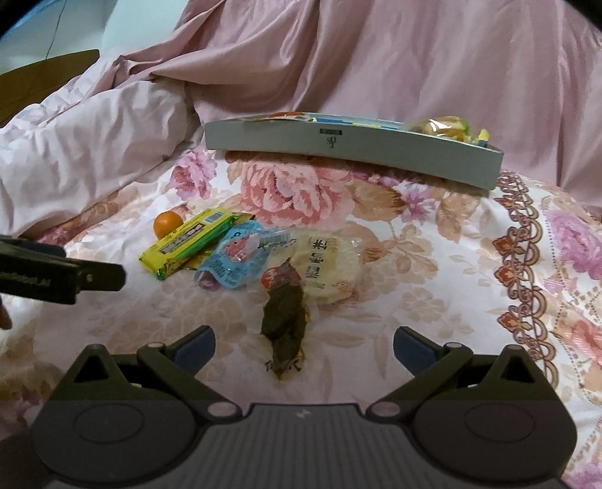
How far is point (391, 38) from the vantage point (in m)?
0.421

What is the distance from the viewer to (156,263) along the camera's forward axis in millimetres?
223

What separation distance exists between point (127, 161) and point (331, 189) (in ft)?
1.034

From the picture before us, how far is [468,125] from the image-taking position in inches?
17.25

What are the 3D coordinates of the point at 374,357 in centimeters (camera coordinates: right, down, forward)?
(4.4, 6.1, 16.4)

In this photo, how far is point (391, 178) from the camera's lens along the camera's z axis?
25.6 cm

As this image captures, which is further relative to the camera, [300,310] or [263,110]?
[263,110]

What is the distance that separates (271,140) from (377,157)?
0.116 meters

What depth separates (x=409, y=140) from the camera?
0.217m

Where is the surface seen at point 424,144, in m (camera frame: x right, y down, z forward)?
(0.105, -0.102, 0.212)

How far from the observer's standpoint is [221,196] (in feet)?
1.139

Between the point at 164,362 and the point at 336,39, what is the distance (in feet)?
1.897

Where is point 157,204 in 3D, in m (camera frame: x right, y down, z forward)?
(-0.202, -0.078, 0.340)

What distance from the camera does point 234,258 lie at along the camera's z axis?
22.9cm

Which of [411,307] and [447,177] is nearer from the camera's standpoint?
[411,307]

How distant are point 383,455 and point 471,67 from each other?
23.28 inches

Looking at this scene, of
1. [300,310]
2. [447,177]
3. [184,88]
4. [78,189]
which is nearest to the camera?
[300,310]

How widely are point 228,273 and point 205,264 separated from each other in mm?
22

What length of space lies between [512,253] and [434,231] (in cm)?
8.4

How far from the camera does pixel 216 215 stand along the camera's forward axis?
0.268m

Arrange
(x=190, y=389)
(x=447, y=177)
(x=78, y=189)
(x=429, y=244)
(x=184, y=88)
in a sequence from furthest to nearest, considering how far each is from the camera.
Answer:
(x=184, y=88) → (x=78, y=189) → (x=429, y=244) → (x=447, y=177) → (x=190, y=389)

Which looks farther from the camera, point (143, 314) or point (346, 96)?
point (346, 96)

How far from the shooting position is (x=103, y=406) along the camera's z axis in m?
0.046
